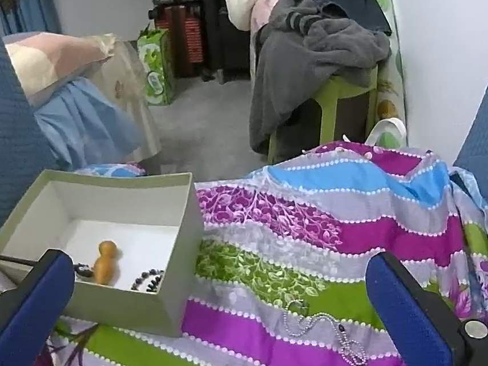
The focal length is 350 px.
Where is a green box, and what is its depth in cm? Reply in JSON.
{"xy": [154, 44], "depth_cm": 155.6}
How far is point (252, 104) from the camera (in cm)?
115.7
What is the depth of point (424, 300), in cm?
7.6
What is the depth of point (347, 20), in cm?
89.8
